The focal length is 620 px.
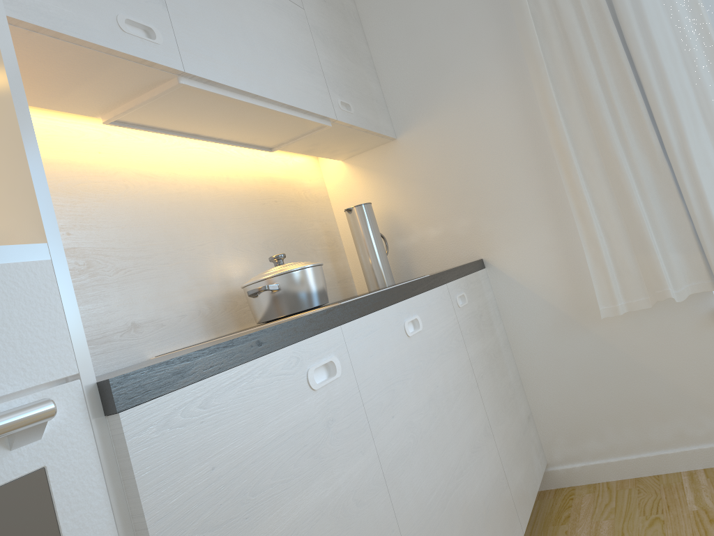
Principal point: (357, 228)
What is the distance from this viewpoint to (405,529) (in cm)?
124

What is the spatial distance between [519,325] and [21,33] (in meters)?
2.02

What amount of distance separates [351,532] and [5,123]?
2.73ft

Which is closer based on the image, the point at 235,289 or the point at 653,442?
the point at 235,289

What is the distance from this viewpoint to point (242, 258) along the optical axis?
207cm

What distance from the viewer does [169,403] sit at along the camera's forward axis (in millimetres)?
783

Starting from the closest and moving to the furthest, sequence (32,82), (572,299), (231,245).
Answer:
1. (32,82)
2. (231,245)
3. (572,299)

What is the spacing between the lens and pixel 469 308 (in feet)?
7.03

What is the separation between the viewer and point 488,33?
2512 millimetres

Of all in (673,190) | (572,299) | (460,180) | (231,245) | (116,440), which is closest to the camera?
(116,440)

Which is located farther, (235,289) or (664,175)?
(664,175)

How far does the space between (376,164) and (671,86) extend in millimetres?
1179

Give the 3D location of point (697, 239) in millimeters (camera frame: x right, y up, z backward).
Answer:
(1188, -37, -2153)

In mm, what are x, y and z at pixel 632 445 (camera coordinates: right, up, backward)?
(1043, -818, -2334)

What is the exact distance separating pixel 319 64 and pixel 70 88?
1.00m

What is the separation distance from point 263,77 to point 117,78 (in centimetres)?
49

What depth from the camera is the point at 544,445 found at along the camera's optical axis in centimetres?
246

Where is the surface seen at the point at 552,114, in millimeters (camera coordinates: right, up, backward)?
(743, 434, -2345)

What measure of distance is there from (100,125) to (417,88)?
1.40 metres

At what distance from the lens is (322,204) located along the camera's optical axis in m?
2.73

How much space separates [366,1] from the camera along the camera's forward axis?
107 inches

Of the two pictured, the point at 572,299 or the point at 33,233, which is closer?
the point at 33,233

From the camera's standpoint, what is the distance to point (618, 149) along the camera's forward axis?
2.23 meters
